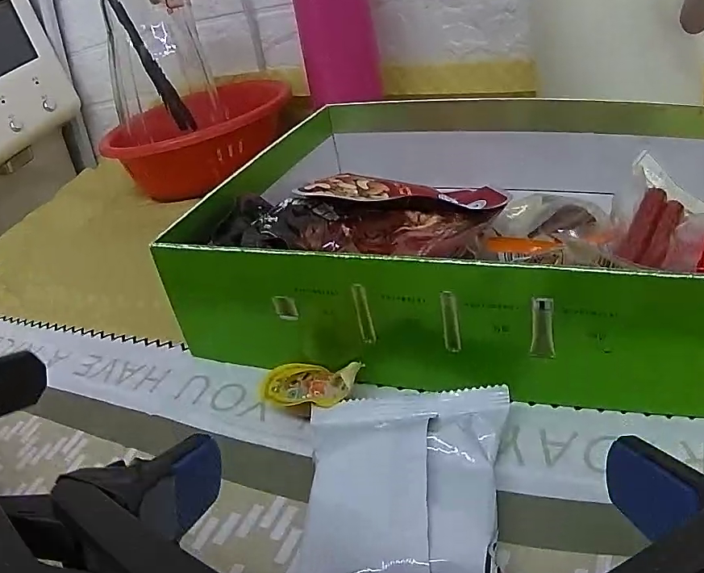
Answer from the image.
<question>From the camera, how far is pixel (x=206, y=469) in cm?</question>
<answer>11.9</answer>
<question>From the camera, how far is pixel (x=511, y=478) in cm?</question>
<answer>20.8</answer>
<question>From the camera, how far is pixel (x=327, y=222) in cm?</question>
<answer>30.0</answer>
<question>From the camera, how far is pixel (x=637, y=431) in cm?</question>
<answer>21.0</answer>
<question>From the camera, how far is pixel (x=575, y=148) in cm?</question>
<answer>36.6</answer>
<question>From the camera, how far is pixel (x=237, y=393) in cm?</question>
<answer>28.0</answer>
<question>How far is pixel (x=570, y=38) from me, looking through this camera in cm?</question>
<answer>35.5</answer>
